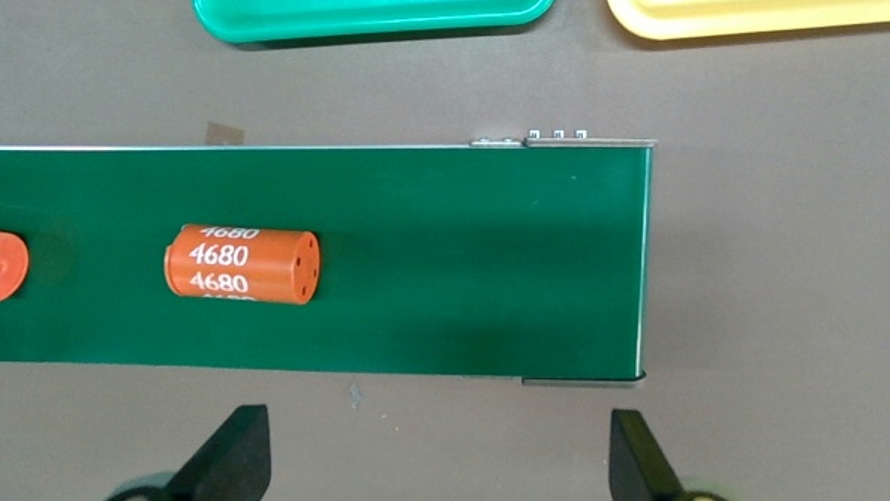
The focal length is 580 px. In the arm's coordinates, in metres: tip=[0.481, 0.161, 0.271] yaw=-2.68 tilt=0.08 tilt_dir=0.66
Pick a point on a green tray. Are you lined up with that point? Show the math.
Green tray: pixel (474, 261)
Going straight down, the gripper lands at: (489, 263)
Error right in the image: about -0.009 m
Error up in the image: about 0.001 m
Image right, in the arm's axes = (cos(yaw), sin(yaw)) = (cos(-2.68), sin(-2.68)) = (-0.895, -0.445)
Image up, in the arm's axes = (-sin(yaw), cos(yaw)) = (0.445, -0.895)
Move = error right * image right + error up * image up = -0.009 * (-0.895, -0.445) + 0.001 * (0.445, -0.895) = (0.008, 0.003) m
Goal = tip + move = (0.481, 0.161) + (0.008, 0.003) = (0.489, 0.164) m
Length of the move = sqrt(0.008^2 + 0.003^2) = 0.009 m
Lined up (within 0.02 m)? 0.009 < 0.02, so yes
